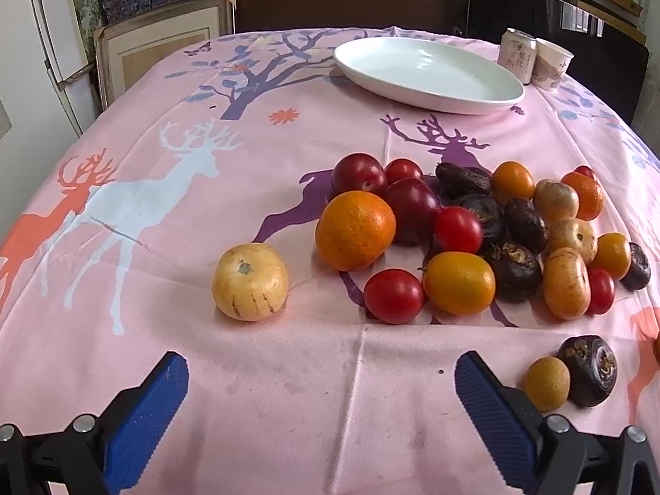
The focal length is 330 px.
Find the true width of the lone yellow melon seen at (250, 281).
A: 2.6 cm B: 3.9 cm

B

The lone yellow melon seen at (250, 281) and the white oval plate seen at (429, 75): which one is nearer to the camera?
A: the lone yellow melon B: the white oval plate

A

